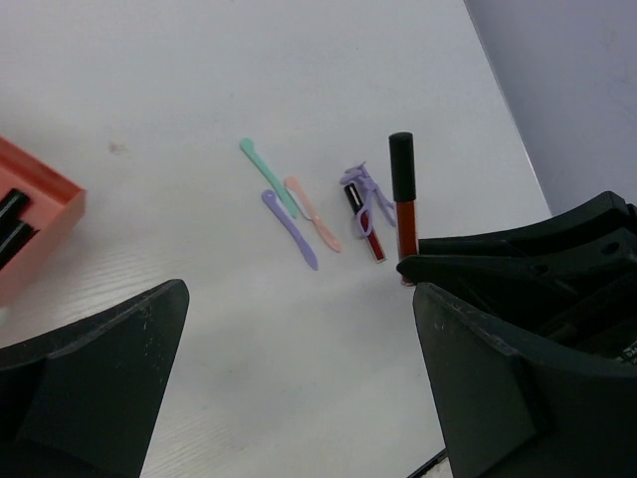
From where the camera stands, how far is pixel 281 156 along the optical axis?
0.453 m

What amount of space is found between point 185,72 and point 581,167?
63.3cm

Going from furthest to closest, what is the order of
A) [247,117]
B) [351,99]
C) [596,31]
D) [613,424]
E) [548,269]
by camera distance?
[596,31] > [351,99] > [247,117] > [548,269] > [613,424]

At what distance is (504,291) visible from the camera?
0.215 metres

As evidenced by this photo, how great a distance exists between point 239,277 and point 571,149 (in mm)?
601

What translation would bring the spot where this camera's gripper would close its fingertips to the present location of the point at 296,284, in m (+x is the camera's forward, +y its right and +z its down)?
(0.279, -0.015, 0.026)

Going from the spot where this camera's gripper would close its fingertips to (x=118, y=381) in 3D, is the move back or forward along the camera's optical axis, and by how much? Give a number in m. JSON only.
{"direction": "back", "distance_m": 0.050}

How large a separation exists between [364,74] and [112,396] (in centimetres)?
53.1

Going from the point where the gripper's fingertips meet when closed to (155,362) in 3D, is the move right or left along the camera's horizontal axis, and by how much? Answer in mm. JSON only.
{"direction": "left", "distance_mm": 45}

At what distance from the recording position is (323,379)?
1.376 feet

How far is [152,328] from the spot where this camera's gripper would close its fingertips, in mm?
54

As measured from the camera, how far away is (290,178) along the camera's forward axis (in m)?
0.450

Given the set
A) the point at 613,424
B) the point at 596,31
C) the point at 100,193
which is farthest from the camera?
the point at 596,31

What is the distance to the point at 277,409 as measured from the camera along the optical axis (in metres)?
0.391

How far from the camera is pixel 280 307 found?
415 mm

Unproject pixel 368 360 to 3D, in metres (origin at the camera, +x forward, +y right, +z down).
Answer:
(0.447, 0.062, 0.133)

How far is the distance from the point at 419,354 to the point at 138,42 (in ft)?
1.561

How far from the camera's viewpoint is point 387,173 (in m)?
0.515

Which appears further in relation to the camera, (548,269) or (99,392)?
(548,269)

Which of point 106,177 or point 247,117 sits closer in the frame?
point 106,177

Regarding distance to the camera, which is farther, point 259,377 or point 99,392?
point 259,377

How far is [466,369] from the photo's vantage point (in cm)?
10.0

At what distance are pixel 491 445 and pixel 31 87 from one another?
0.448 metres

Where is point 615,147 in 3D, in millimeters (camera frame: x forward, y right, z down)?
(600, 470, -152)

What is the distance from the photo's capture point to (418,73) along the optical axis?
0.582 m

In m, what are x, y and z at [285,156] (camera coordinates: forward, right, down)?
(0.455, -0.034, -0.103)

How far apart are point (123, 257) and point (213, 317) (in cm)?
10.1
